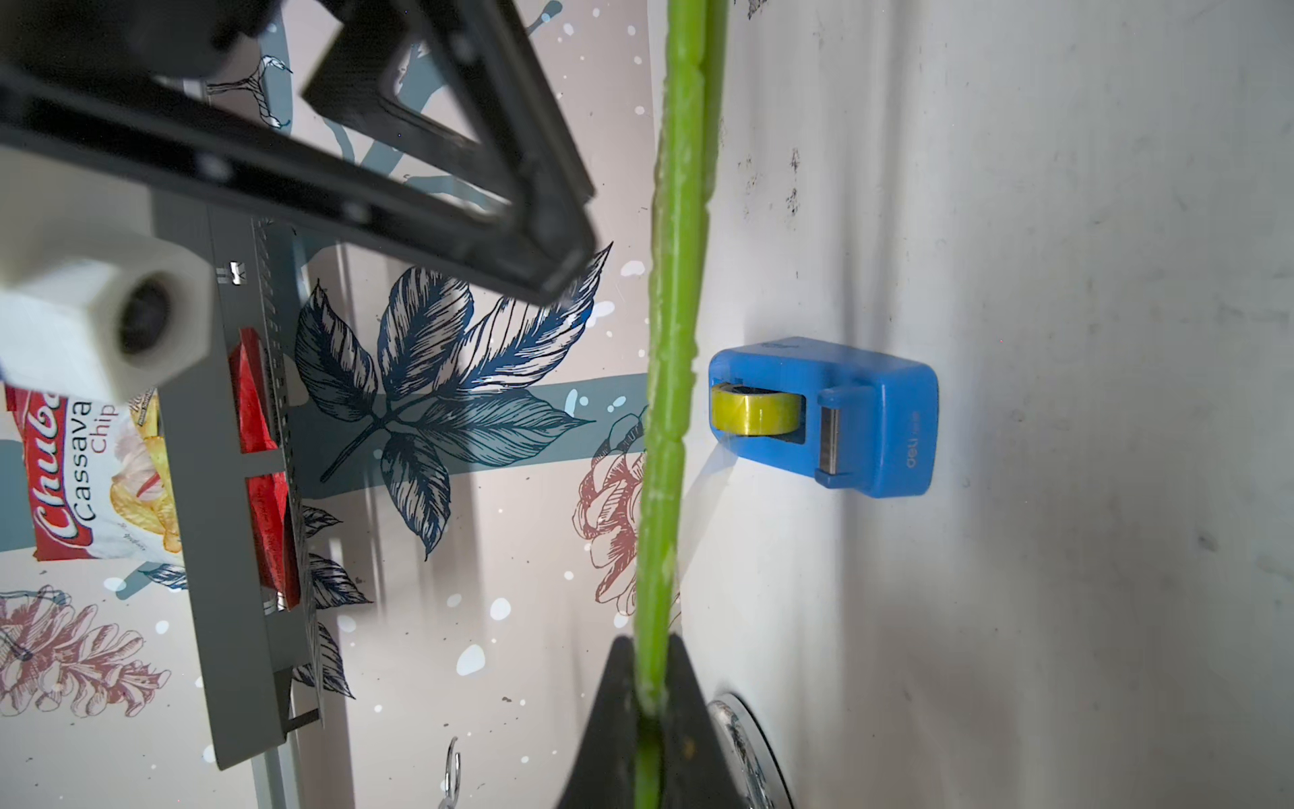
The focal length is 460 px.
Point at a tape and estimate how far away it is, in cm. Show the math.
Pixel: (748, 411)
Endpoints: (711, 405), (800, 420)
Size in pixels = √((800 − 711)² + (420 − 405)²) = 90 px
Actual size ≈ 4.4 cm
Distance from the camera = focal length × actual size / size in pixels = 460 × 4.4 / 90 = 22.5 cm
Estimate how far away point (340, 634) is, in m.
0.481
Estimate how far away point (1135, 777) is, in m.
0.129
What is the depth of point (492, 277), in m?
0.074
